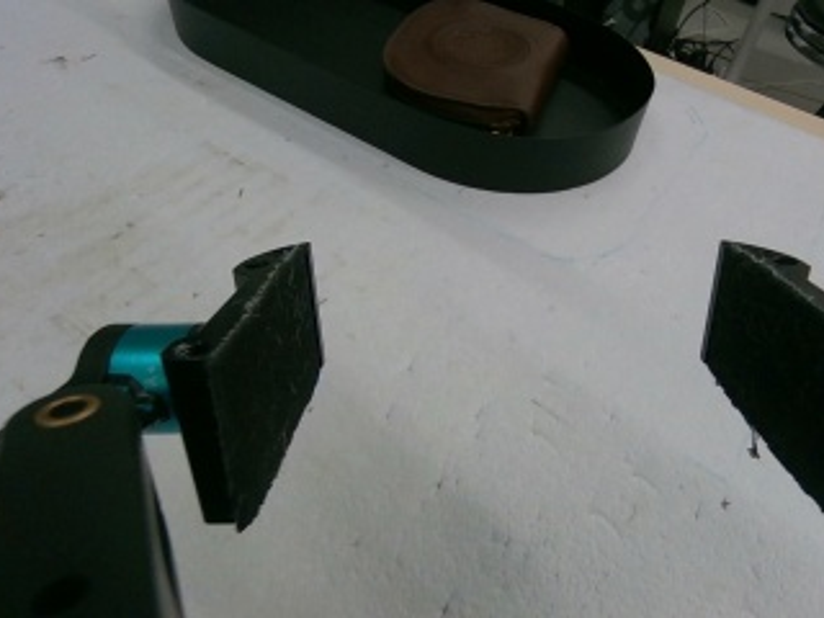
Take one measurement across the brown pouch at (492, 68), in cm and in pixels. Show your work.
Real size ≈ 8.4 cm
Edge pixels: (393, 37), (550, 86)
Size in the image = sqrt((550 - 393)^2 + (86 - 37)^2) = 164 px
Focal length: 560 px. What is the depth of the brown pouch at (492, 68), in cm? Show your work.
Depth = focal length * real size / size in the image = 560 * 8.4 / 164 = 28.7 cm
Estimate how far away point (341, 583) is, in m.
0.144
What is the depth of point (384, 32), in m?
0.353
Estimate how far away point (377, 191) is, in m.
0.249
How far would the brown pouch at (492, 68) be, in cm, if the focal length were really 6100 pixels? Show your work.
Depth = focal length * real size / size in the image = 6100 * 8.4 / 164 = 312.4 cm
